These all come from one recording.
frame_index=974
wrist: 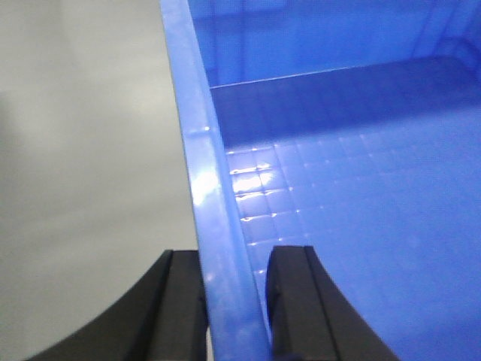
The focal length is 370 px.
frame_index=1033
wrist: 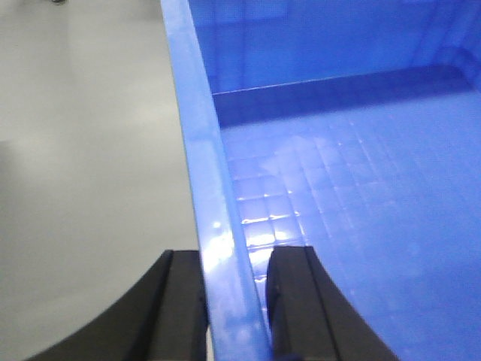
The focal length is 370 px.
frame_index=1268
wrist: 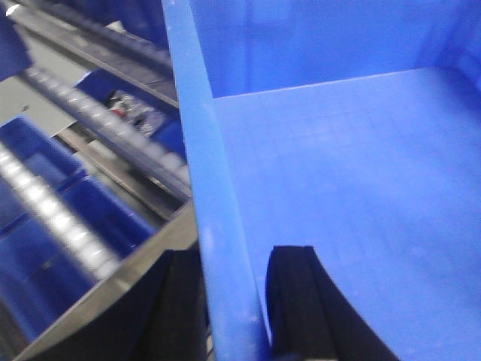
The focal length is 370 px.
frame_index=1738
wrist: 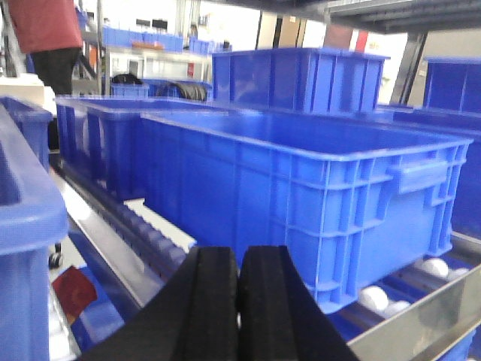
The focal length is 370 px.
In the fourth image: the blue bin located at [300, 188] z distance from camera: 36 centimetres
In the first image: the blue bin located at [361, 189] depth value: 29 centimetres
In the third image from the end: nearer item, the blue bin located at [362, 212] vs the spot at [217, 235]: The spot at [217, 235]
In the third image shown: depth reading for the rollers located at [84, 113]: 67 centimetres
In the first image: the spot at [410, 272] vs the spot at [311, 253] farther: The spot at [410, 272]
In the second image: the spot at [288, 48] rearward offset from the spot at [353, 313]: 28 centimetres
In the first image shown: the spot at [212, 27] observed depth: 34 centimetres
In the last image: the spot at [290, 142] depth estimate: 77 centimetres
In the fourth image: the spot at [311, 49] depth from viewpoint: 91 centimetres
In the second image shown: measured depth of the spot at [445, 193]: 33 centimetres
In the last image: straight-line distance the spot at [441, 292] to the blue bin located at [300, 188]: 20 centimetres
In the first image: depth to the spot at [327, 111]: 34 centimetres
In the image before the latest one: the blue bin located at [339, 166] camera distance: 32 centimetres
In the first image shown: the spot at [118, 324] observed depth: 7 centimetres
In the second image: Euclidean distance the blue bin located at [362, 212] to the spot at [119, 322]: 26 centimetres
